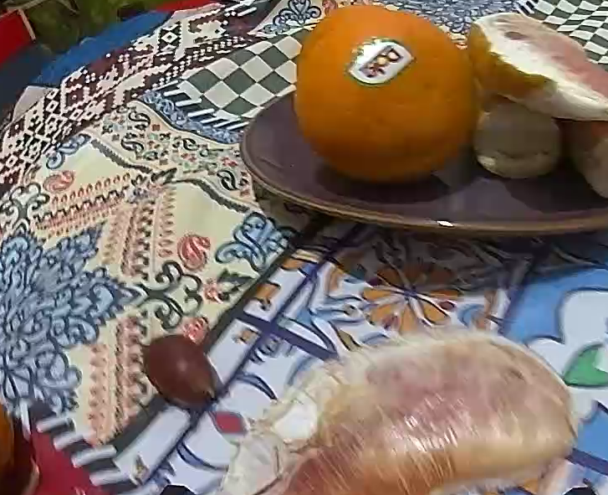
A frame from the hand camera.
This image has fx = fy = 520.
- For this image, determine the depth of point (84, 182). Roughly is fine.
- It's about 25 centimeters away.
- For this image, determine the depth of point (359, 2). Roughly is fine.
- It's about 40 centimeters away.
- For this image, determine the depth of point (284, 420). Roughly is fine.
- It's about 12 centimeters away.
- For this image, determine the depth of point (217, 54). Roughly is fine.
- It's about 34 centimeters away.
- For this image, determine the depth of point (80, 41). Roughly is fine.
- It's about 143 centimeters away.
